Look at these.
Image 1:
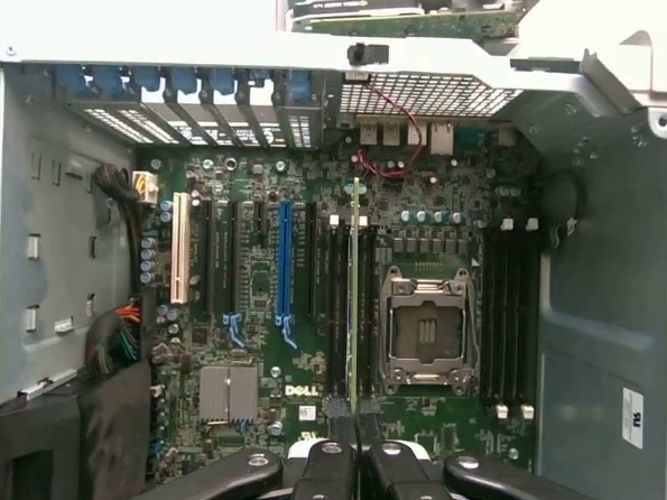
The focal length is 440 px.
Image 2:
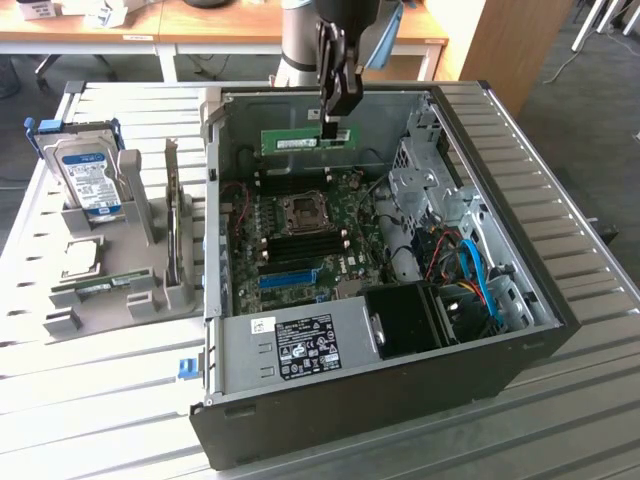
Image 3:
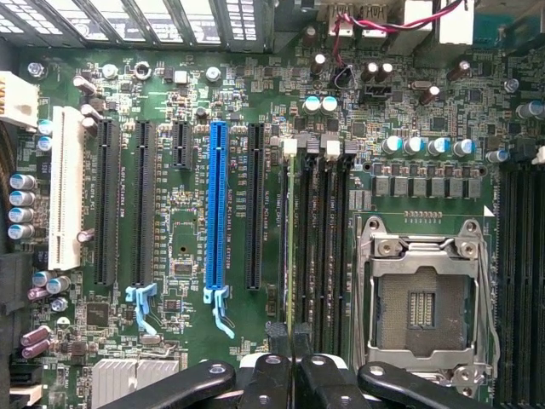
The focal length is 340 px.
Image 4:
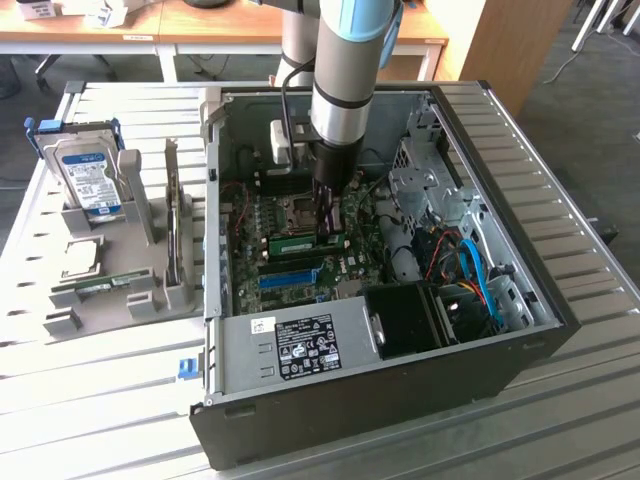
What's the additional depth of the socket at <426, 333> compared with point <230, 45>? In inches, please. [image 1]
6 inches.
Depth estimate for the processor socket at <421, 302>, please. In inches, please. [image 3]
7 inches.
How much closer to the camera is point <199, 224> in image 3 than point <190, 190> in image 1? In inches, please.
6 inches.
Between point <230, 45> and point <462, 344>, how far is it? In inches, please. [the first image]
11 inches.
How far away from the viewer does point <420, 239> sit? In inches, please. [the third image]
7 inches.
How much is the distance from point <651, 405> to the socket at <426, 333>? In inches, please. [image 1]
6 inches.
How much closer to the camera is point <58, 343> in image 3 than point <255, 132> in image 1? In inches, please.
5 inches.
